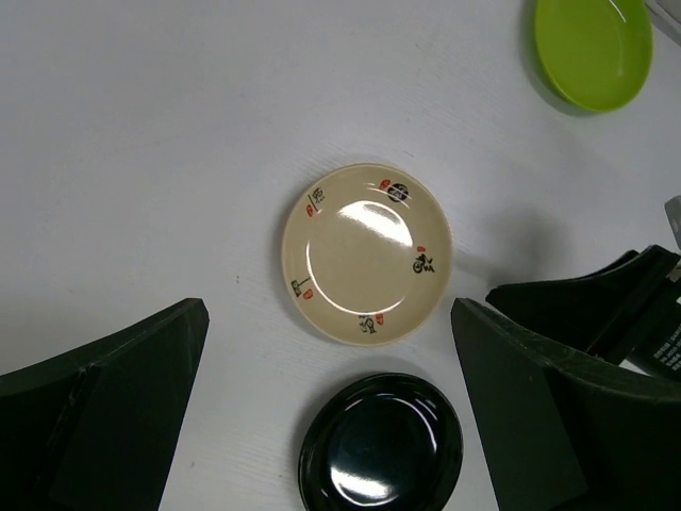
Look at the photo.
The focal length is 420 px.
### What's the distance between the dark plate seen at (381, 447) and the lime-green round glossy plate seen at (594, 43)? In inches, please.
17.8 inches

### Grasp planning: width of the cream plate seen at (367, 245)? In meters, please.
0.150 meters

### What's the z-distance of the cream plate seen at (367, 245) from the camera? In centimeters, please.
35.7 centimeters

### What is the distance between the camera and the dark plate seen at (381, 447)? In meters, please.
0.355 meters

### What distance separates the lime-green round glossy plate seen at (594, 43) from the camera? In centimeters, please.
42.5 centimeters

